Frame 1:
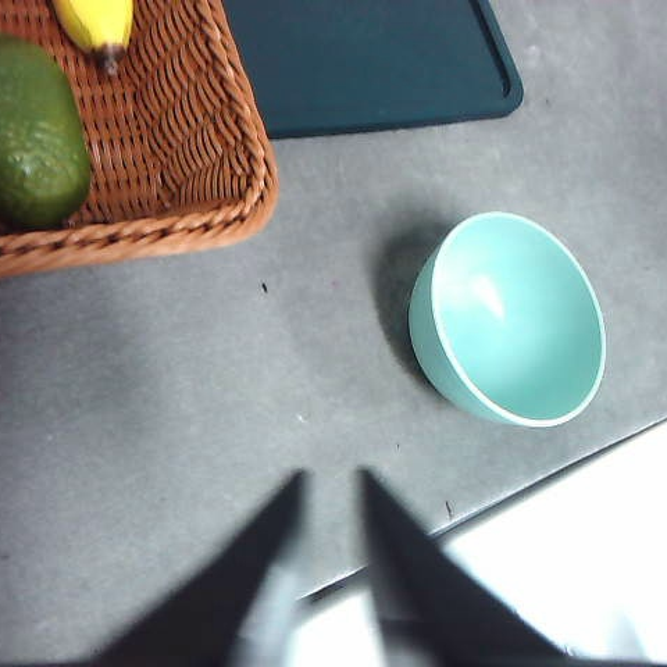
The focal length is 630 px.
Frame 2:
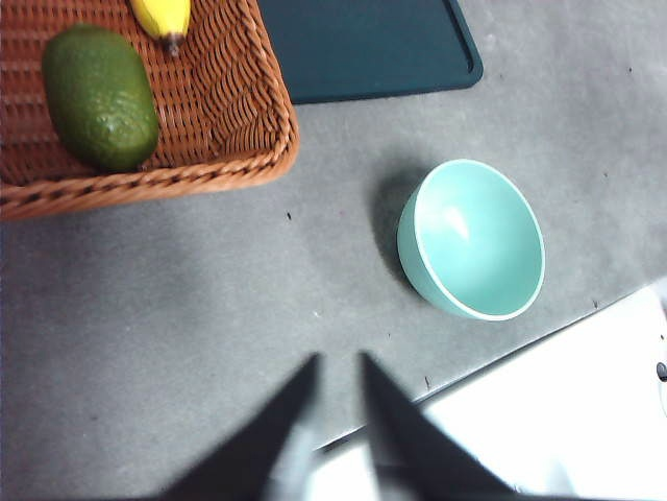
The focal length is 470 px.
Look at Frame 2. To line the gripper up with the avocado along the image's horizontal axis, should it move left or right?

left

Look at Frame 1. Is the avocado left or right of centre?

left

